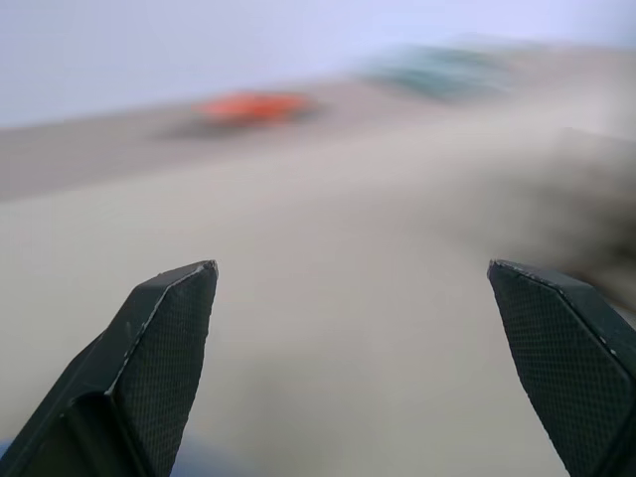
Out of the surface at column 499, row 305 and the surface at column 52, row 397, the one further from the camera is the surface at column 499, row 305.
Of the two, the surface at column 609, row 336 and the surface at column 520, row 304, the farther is the surface at column 520, row 304.
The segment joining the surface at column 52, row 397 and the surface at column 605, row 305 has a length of 92mm.
